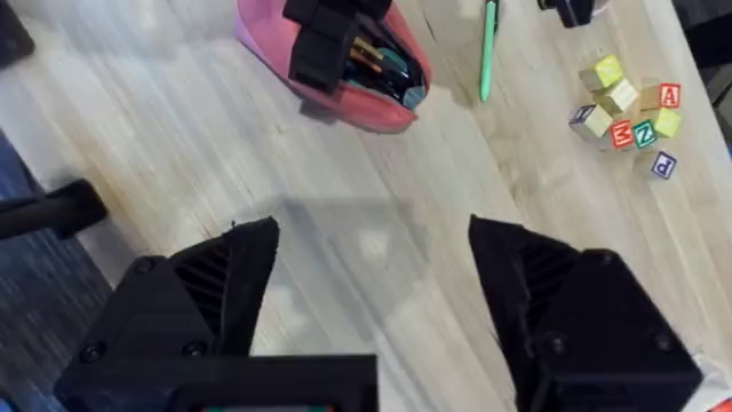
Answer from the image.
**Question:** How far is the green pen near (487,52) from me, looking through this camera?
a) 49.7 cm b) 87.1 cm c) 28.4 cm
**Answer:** a

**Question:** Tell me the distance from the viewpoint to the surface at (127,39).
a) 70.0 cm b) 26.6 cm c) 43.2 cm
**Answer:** c

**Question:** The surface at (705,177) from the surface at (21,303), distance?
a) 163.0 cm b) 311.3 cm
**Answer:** a

